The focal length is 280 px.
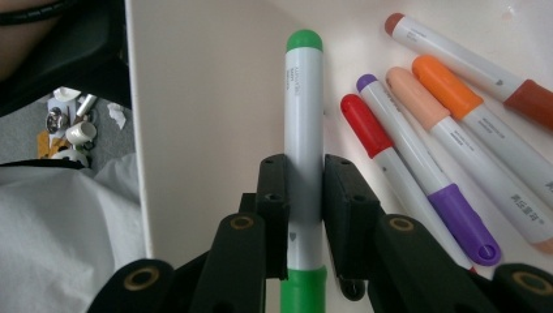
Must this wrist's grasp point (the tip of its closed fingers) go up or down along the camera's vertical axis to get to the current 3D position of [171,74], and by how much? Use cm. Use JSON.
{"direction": "up", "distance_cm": 3.8}

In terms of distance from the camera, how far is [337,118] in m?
0.20

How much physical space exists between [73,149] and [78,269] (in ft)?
4.12

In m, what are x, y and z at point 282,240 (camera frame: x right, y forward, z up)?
(0.002, 0.076, -0.023)

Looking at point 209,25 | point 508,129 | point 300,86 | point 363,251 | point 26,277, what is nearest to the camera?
point 363,251

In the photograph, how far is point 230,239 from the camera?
2.52 inches

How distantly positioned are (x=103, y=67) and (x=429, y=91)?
0.37 meters

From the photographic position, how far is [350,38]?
202 mm

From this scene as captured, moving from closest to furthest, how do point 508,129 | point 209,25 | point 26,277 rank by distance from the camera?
point 209,25 < point 508,129 < point 26,277

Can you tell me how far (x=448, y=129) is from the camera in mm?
166

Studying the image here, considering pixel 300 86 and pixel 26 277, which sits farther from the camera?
pixel 26 277

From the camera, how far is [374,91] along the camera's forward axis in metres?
0.19

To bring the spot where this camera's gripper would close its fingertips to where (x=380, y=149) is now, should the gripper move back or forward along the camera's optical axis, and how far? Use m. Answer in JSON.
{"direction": "forward", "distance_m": 0.066}

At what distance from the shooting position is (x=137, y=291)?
52mm

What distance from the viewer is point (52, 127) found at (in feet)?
4.55

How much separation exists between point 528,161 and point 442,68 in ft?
0.22

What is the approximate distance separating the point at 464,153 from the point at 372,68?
81mm

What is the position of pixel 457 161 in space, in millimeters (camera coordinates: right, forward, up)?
(107, 167, -3)

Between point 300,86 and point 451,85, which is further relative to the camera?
point 451,85

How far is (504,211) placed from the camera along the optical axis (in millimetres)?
155

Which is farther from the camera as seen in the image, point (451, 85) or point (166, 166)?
point (451, 85)

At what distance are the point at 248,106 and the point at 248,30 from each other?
43 millimetres

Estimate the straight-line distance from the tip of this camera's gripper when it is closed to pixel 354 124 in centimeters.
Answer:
9.3

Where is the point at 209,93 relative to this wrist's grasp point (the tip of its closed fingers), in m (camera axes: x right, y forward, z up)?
(-0.038, 0.014, 0.035)

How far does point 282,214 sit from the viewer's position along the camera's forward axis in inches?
2.94

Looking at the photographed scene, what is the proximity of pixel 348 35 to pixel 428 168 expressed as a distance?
0.11m

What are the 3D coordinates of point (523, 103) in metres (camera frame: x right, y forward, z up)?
(0.135, 0.153, 0.029)
